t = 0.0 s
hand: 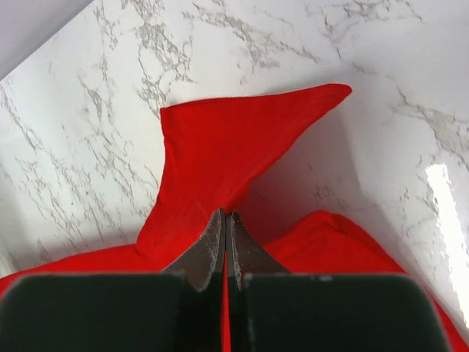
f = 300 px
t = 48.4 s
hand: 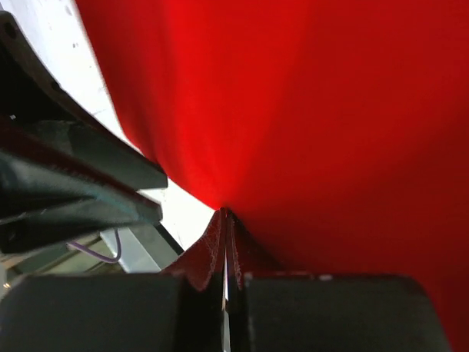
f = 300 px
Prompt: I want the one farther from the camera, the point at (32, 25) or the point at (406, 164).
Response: the point at (32, 25)

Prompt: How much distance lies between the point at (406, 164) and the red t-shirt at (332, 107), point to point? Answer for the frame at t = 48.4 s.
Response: roughly 2.9 cm

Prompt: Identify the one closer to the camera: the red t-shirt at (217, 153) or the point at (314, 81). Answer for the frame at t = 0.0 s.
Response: the point at (314, 81)

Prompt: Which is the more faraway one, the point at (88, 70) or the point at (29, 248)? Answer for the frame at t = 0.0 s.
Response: the point at (29, 248)

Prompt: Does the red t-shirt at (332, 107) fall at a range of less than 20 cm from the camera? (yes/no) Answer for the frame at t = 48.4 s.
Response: yes

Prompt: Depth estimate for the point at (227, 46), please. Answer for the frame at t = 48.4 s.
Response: roughly 12.1 cm

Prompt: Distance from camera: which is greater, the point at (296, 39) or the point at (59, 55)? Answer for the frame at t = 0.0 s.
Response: the point at (59, 55)

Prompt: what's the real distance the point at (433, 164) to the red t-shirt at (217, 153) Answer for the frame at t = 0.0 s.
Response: roughly 15.4 cm

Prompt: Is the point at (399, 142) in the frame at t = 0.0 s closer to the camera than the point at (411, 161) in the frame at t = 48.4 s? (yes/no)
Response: no

